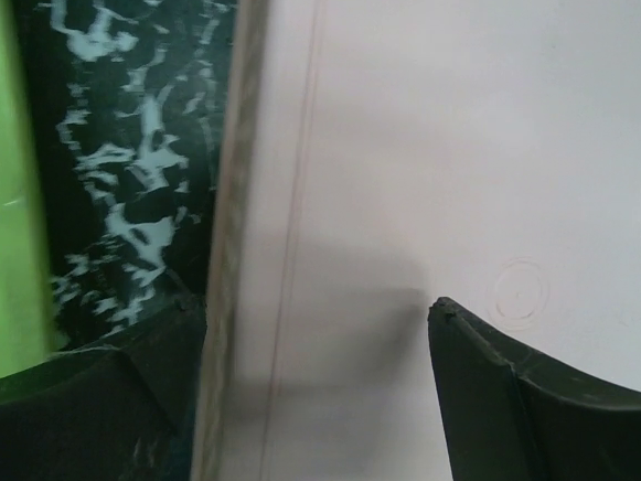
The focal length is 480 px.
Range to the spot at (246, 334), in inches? 6
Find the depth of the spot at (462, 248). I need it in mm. 155
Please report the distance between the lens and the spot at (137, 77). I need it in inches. 8
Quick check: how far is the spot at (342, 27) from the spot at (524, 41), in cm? 6
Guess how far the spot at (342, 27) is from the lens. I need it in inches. 5
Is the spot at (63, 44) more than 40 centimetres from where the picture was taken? no
